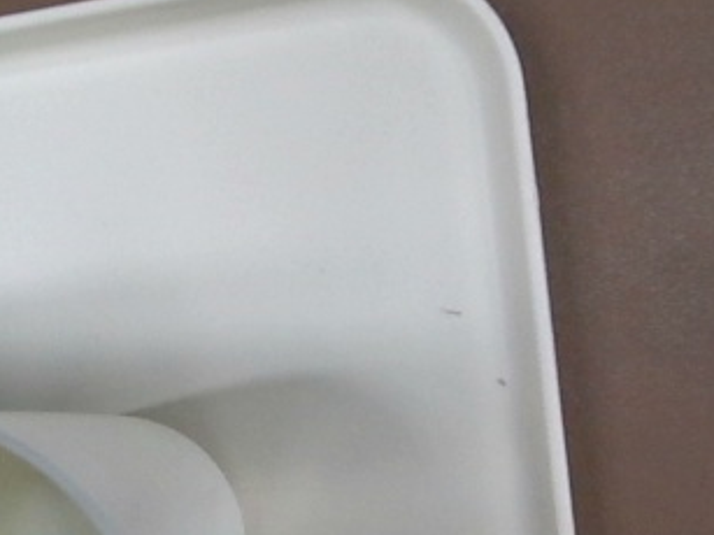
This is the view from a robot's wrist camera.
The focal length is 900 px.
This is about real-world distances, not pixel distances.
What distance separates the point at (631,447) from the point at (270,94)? 11.2 centimetres
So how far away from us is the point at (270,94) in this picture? 20.6 centimetres
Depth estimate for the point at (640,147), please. 19.8 centimetres
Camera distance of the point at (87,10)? 20.3 centimetres
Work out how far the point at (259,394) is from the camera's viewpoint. 20.3 centimetres
